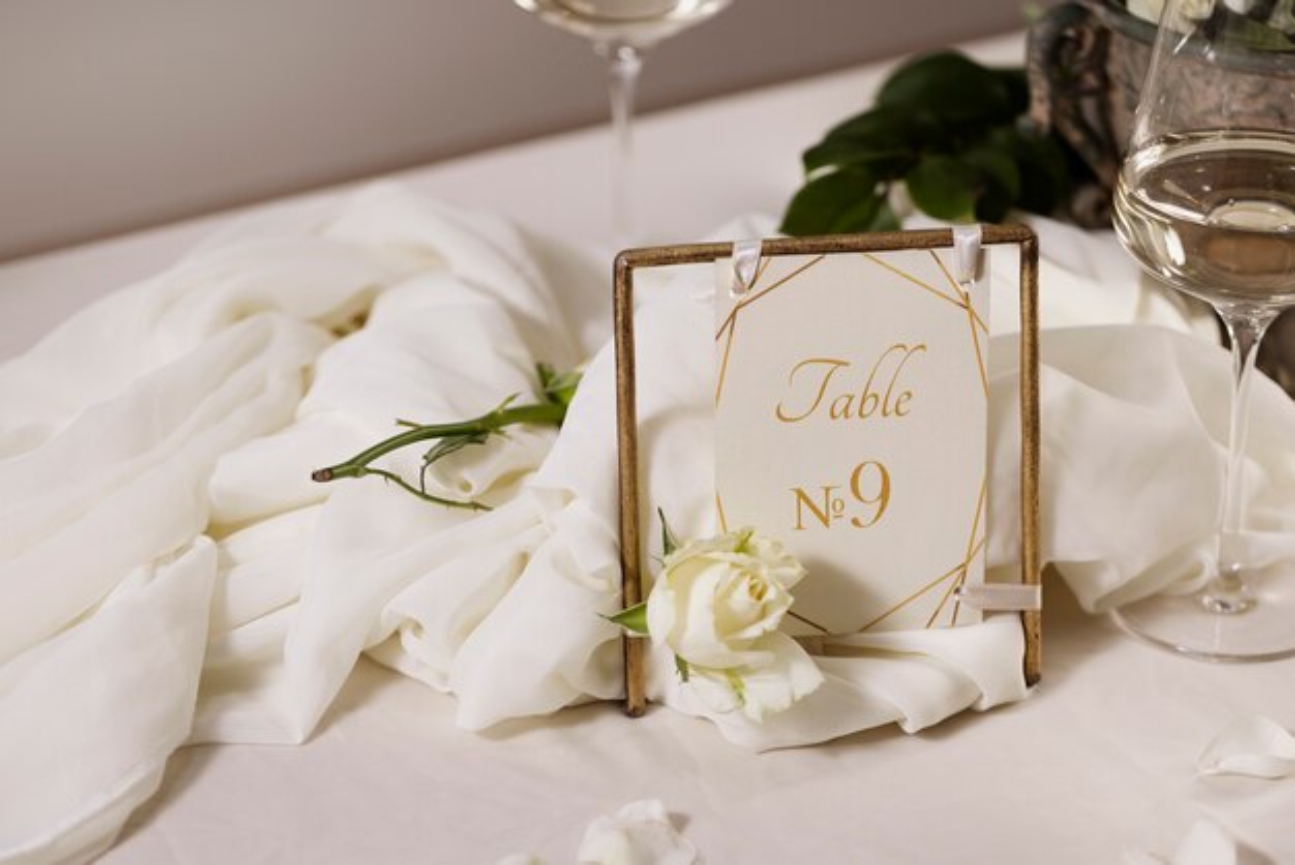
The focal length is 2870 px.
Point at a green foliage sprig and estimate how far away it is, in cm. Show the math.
Location: (934, 152)
Opposite edges: (791, 201), (1049, 135)
Size in the image = sqrt((1049 - 791)^2 + (201 - 135)^2) = 266 px
True size ≈ 11.9 cm
Depth = focal length * true size / size in the image = 2870 * 11.9 / 266 = 128.4 cm
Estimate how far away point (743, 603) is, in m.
0.936
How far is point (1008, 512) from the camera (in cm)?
101.1
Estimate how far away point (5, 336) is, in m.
1.251
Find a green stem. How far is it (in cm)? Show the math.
Location: (441, 433)
Opposite edges: (311, 479), (565, 408)
Size in the image = sqrt((565 - 311)^2 + (479 - 408)^2) = 264 px
True size ≈ 9.7 cm
Depth = focal length * true size / size in the image = 2870 * 9.7 / 264 = 105.5 cm
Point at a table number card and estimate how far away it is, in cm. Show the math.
Location: (855, 425)
Opposite edges: (797, 239), (921, 628)
Size in the image = sqrt((921 - 797)^2 + (628 - 239)^2) = 408 px
True size ≈ 14.0 cm
Depth = focal length * true size / size in the image = 2870 * 14.0 / 408 = 98.5 cm
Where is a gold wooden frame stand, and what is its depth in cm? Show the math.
Location: (830, 247)
Opposite edges: (619, 429), (1037, 367)
Size in the image = sqrt((1037 - 619)^2 + (429 - 367)^2) = 423 px
True size ≈ 14.5 cm
Depth = focal length * true size / size in the image = 2870 * 14.5 / 423 = 98.4 cm
